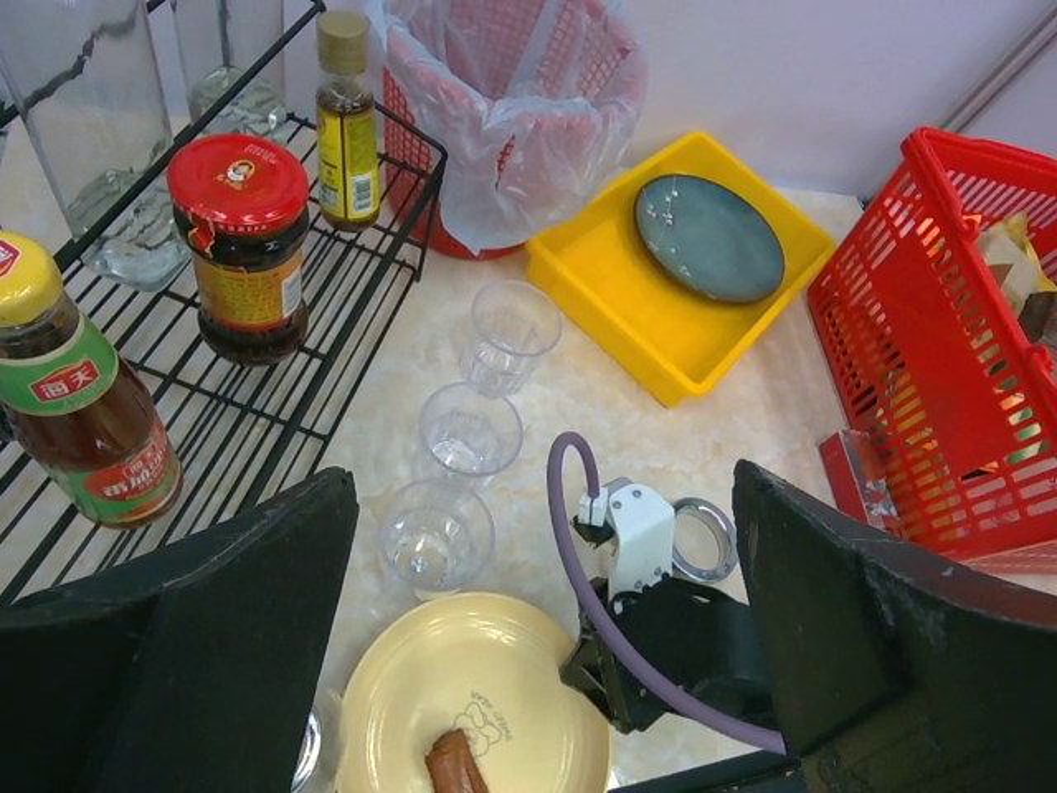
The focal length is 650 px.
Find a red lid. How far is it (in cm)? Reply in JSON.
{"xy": [233, 182], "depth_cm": 32.0}
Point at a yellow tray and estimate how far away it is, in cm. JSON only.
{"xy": [673, 337], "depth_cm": 74.5}
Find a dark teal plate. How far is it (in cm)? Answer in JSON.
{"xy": [706, 235], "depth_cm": 84.1}
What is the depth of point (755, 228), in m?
0.857
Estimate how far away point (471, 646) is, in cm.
50.6
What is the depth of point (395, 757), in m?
0.452
